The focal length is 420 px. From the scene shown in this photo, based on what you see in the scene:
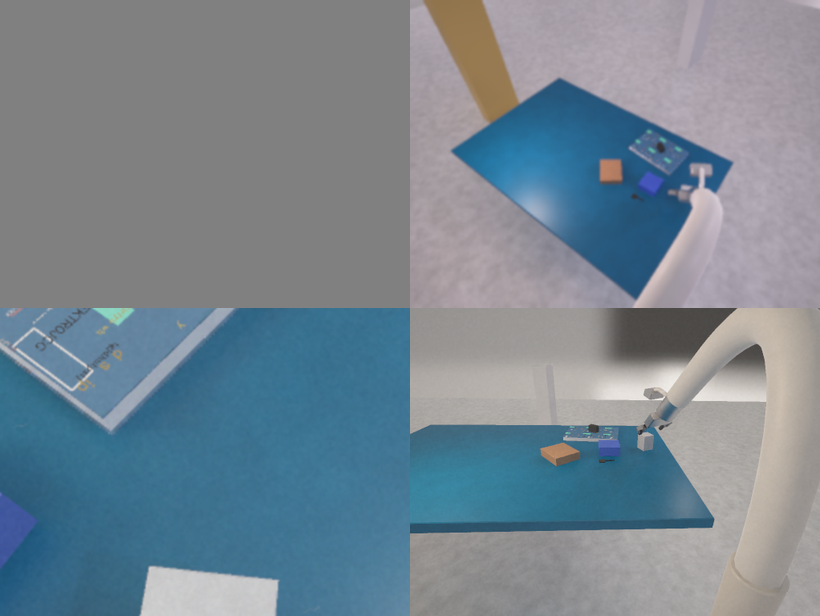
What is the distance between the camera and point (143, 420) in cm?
23.2

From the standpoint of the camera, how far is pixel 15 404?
0.241m

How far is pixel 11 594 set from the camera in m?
0.194

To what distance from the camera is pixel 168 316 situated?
240 millimetres

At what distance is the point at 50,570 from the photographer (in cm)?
19.8

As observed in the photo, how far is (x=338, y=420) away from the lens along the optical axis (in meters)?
0.225
